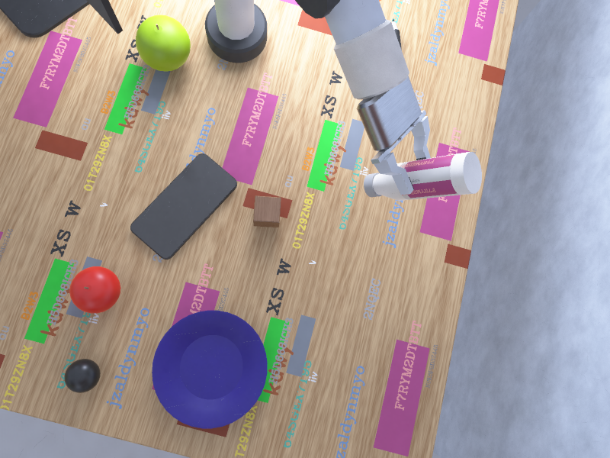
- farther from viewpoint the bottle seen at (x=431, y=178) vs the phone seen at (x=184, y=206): phone
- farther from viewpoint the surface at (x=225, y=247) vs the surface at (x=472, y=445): surface at (x=472, y=445)
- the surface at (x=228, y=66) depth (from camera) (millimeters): 743
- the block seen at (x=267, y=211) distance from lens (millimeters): 666
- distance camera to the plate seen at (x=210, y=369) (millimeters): 650
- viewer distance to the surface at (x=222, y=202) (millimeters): 696
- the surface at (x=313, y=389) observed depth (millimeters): 660
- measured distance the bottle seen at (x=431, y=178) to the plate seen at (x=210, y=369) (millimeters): 390
